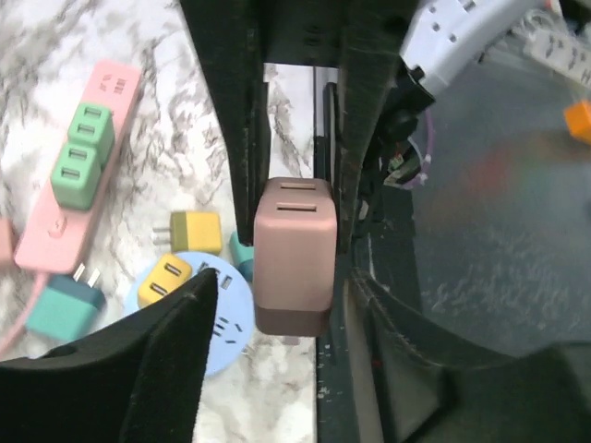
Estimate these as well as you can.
Prompt: Compare the spot at (551, 48) with the spot at (162, 166): which one is closer to the camera?
Response: That's the spot at (162, 166).

Prompt: Judging from the image, how far is the spot at (551, 48) from the spot at (89, 192)? A rough figure will do.
Response: Looks like 31 inches.

Prompt: Can you tell how far the spot at (575, 191) is from the camera? A rough figure will do.
Response: I'd say 24 inches.

Prompt: Please tell me the depth of the spot at (118, 157) as seen from the camera. A rough figure will do.
Response: Roughly 16 inches.

Prompt: Is the spot at (524, 264) at a shallower depth than the spot at (89, 192)?
Response: No

Prompt: How far back from the lens is the spot at (85, 123)? A rough figure will do.
Response: It's 13 inches away.

